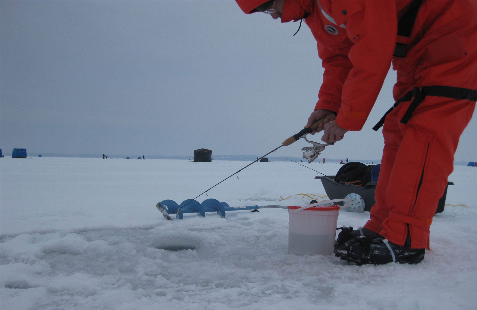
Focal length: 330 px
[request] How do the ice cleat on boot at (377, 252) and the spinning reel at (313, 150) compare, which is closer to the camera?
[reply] ice cleat on boot
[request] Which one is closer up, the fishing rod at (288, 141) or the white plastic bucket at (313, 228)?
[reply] white plastic bucket
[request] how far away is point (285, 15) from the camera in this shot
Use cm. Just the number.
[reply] 120.4
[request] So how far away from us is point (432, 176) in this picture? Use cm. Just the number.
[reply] 102.9
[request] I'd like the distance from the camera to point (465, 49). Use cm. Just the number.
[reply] 99.7
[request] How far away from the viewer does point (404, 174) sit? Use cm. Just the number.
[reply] 105.7
